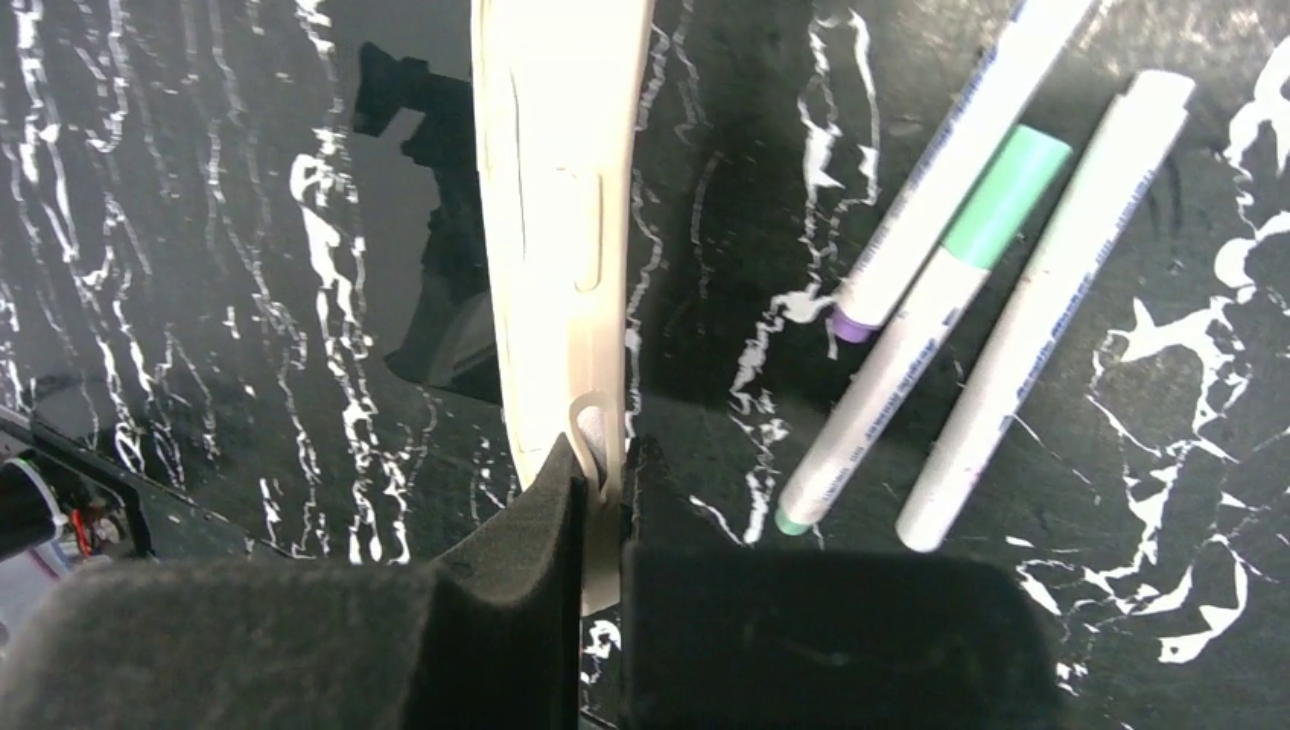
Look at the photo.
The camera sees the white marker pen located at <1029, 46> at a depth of 13.4 cm.
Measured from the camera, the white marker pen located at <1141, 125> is 13.1 cm away.
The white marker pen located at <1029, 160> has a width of 1.2 cm.
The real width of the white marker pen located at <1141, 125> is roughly 1.3 cm.
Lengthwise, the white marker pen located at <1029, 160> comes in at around 12.0 cm.
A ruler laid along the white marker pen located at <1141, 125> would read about 12.2 cm.
